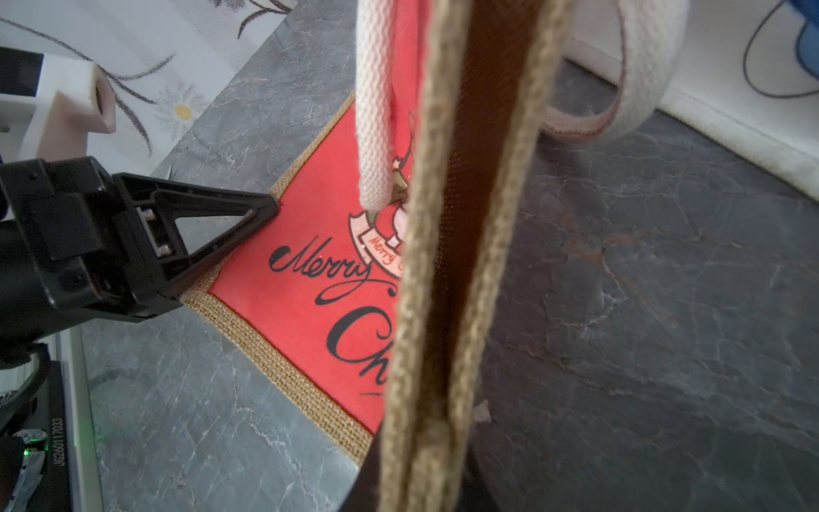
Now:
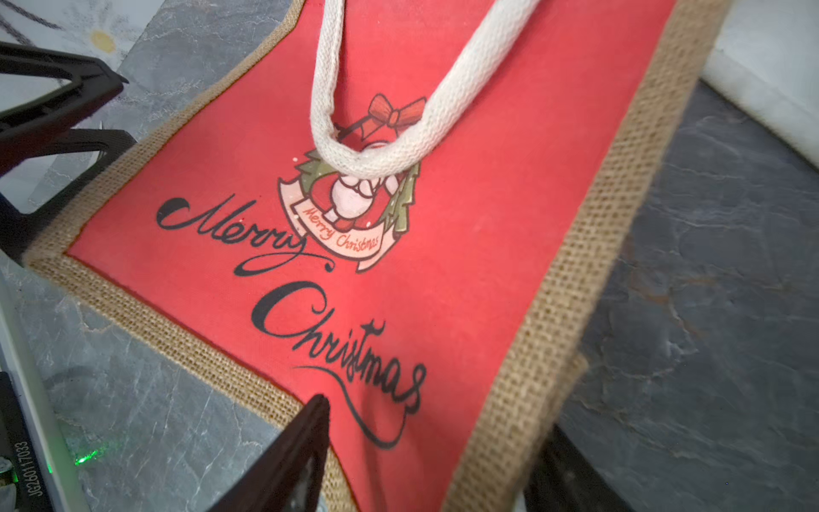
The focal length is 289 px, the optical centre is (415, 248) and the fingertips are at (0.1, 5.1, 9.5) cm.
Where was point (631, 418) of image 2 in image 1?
[570, 362]
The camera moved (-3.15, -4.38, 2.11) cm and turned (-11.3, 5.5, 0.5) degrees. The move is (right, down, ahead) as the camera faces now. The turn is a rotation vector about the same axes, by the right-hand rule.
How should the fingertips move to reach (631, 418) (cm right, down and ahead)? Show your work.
In image 1: (570, 362)
Lens distortion: small
With the camera's turn undone = (570, 362) rotated by (11.3, -5.5, -0.5) degrees = (530, 296)
Disparity in y = 296 - 418 = -122 px
Pixels from centre = 296 - 248 = 48 px
Depth = (focal length × move down - pixels from centre × move ahead) / disparity = (289 × (-4.38) - 48 × 2.11) / (-122) = (-1265.82 - 101.28) / (-122) = -1367.1 / (-122) = 11.2 cm
Right of the camera ≈ 8.4 cm
Down from the camera ≈ 6.2 cm
Offset = (right, down, depth) - fingertips = (8.4, 6.2, 11.2) - (0.1, 5.1, 9.5) = (8.3, 1.1, 1.7) cm
Is that point where the fingertips would close? no
